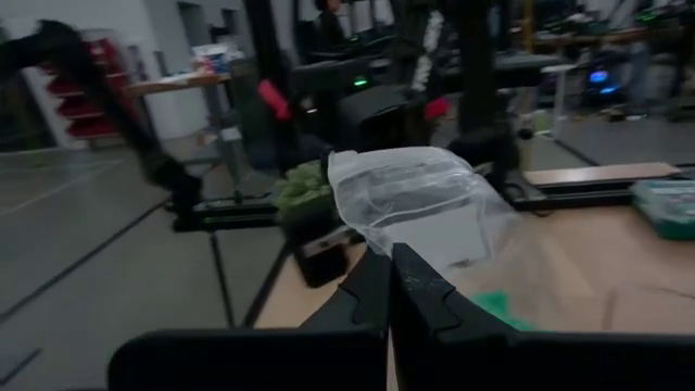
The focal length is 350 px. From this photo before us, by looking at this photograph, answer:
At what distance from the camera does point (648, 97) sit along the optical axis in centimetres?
358.5

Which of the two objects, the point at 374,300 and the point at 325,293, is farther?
the point at 325,293

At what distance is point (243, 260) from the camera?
2013 millimetres

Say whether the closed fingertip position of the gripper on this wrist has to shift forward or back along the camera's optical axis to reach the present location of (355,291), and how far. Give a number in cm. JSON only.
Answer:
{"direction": "back", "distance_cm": 3.7}

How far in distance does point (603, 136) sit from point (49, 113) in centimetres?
682.0

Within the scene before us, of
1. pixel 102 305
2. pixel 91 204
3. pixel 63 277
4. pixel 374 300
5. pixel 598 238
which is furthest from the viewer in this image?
pixel 91 204

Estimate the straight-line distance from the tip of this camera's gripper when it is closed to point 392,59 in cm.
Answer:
32.7

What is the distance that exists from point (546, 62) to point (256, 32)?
30.78 inches

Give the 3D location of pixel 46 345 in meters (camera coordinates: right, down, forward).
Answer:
(-1.384, 0.668, 1.584)

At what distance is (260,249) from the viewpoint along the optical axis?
6.904 ft

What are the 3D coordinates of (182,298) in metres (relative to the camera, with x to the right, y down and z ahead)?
(-0.852, 0.504, 1.773)

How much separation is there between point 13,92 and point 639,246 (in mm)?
6642

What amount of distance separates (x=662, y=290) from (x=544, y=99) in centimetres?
391.8

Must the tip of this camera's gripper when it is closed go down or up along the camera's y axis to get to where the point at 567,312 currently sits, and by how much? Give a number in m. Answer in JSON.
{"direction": "down", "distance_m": 0.113}

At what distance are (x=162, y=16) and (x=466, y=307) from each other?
5650 mm

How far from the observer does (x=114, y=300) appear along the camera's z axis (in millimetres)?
1834

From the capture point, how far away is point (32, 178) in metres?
4.30

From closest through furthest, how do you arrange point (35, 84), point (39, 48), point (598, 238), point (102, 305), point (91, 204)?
point (598, 238) → point (39, 48) → point (102, 305) → point (91, 204) → point (35, 84)

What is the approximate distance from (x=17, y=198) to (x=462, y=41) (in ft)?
15.96

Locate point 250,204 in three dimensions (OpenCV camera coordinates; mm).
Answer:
(-212, 13, 740)

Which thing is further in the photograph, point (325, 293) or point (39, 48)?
point (39, 48)

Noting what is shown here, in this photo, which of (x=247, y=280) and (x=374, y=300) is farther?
(x=247, y=280)

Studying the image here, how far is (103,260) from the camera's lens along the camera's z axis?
2241 millimetres

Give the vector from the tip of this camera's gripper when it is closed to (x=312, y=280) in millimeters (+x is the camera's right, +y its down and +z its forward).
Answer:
(-40, 43, 152)

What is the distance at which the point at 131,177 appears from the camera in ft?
12.52

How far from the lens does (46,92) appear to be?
4.85 m

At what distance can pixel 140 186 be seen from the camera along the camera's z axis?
11.481 ft
